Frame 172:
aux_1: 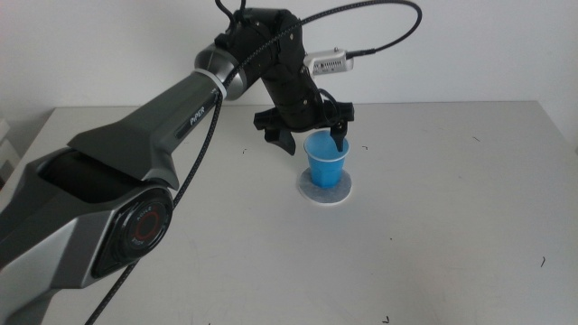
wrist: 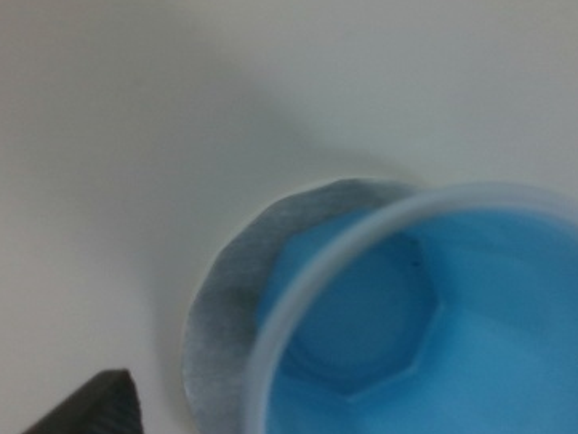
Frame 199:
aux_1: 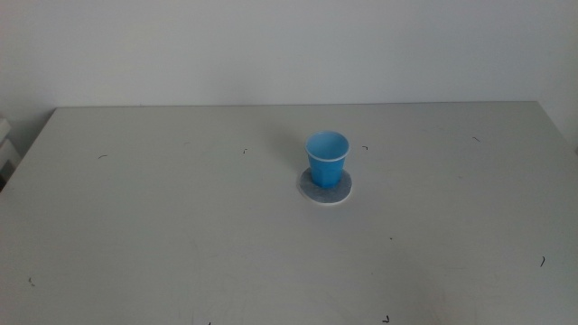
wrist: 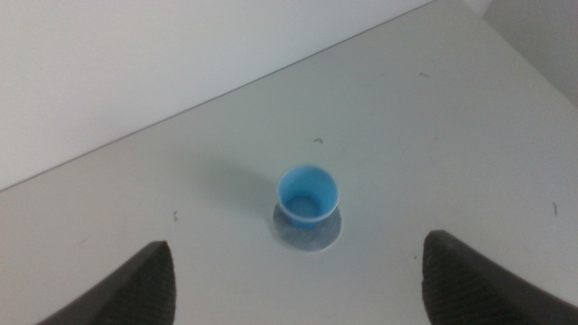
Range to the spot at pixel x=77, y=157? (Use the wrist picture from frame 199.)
Relative to the camera, the spot at pixel x=77, y=157 sits at a depth of 55.6 cm.

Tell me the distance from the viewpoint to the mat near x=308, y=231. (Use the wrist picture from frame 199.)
The mat near x=308, y=231 lies at roughly 53.0 cm from the camera.

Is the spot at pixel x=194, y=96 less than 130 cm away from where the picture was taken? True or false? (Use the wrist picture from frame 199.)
true

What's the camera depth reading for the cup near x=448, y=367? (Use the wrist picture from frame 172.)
Measured from the camera, the cup near x=448, y=367 is 20.0 cm away.

